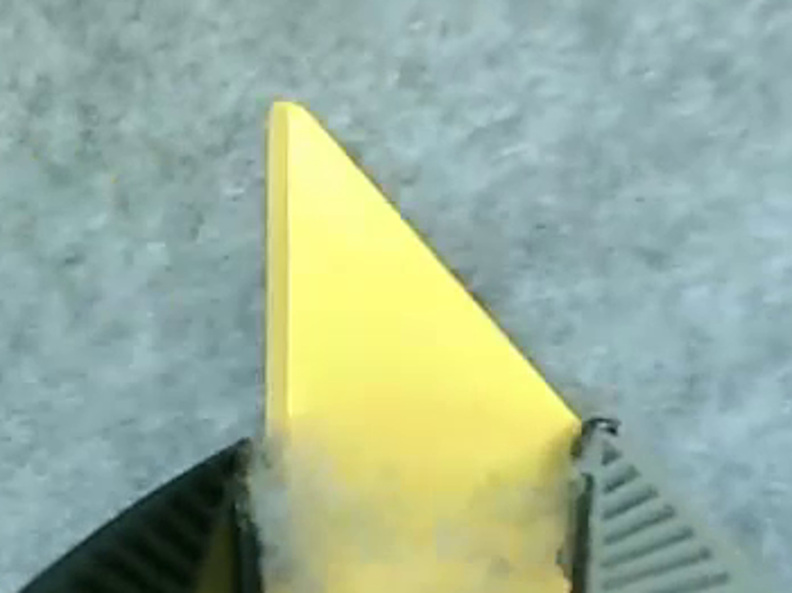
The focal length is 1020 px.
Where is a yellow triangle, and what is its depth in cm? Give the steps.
Position in the image: (410, 519)
Edges: (266, 478), (562, 489)
Size in the image = sqrt((562 - 266)^2 + (489 - 478)^2) = 296 px
Physical size ≈ 3.3 cm
Depth = focal length * physical size / size in the image = 1020 * 3.3 / 296 = 11.4 cm
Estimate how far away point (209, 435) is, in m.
0.124
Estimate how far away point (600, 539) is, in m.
0.101
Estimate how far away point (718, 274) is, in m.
0.115
